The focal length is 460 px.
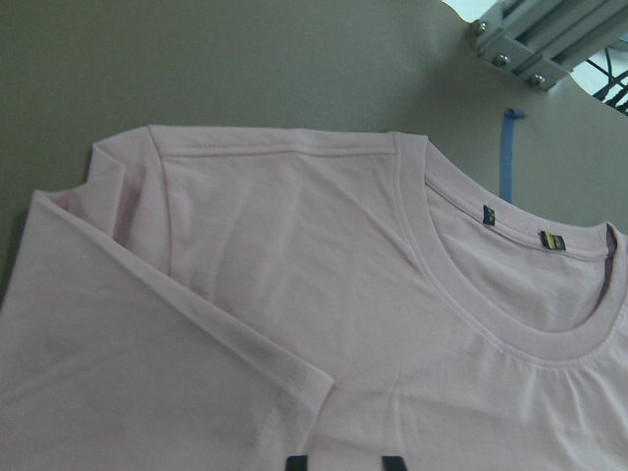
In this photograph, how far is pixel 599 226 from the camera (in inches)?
12.91

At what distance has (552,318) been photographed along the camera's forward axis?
28.1 cm

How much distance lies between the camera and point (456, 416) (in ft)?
0.755

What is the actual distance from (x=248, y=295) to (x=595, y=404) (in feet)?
0.738

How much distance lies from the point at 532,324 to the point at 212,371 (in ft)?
0.628

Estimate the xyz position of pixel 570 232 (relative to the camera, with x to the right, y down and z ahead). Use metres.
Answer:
(0.175, -0.004, 0.312)

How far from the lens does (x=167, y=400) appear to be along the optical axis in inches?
6.91

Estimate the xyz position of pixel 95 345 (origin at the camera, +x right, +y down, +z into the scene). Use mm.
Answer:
(-82, 40, 170)

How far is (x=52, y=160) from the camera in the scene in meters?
0.184

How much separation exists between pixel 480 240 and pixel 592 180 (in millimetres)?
139

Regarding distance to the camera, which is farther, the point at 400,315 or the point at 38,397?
the point at 400,315

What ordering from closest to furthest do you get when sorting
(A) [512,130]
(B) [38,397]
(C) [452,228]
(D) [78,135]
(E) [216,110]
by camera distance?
(B) [38,397] < (D) [78,135] < (E) [216,110] < (C) [452,228] < (A) [512,130]

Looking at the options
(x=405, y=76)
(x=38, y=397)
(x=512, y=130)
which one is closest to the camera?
(x=38, y=397)

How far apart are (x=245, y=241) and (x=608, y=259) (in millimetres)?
265

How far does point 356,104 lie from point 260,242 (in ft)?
0.348

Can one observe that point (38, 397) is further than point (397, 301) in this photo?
No

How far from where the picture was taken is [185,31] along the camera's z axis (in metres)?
0.228

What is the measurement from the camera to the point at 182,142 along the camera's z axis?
0.688 ft

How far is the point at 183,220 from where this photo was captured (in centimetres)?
19.9

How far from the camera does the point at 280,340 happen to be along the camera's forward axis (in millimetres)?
202

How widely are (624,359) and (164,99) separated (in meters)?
0.321

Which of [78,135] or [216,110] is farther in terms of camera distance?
[216,110]

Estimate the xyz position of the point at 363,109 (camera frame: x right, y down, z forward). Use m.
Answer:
(0.028, -0.074, 0.264)
